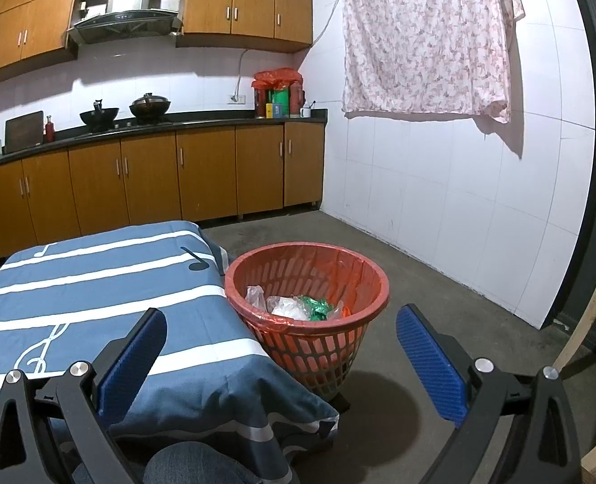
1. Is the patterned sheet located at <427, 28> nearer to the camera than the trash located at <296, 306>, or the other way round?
trash
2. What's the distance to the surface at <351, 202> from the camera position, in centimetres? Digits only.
201.5
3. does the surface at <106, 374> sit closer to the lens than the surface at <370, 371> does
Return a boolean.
true
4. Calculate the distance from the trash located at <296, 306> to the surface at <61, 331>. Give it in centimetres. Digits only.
37.8
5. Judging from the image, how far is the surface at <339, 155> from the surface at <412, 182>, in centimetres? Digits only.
71.3
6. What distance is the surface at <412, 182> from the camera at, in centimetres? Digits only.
148.9
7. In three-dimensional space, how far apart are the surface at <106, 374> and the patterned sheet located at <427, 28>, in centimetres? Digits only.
170.5
